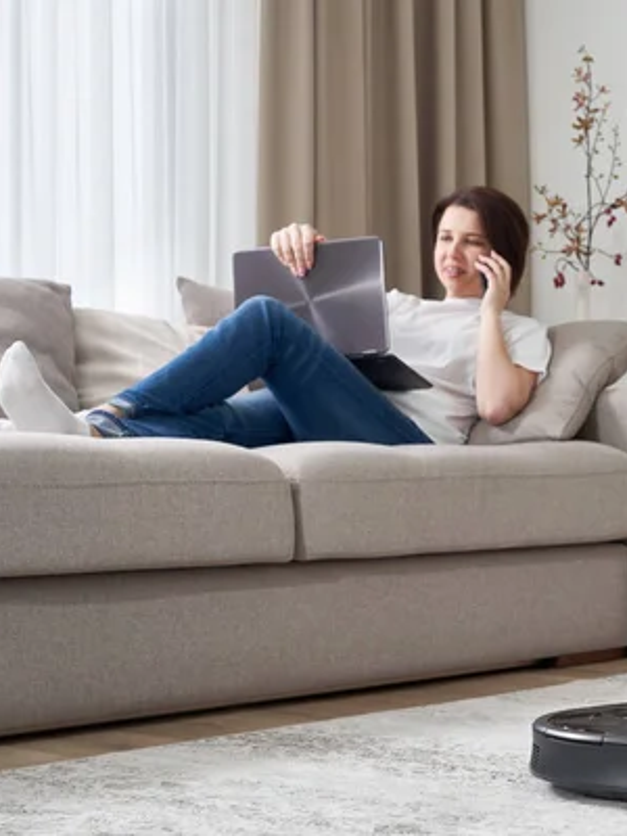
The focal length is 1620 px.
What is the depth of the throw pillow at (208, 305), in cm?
374.8
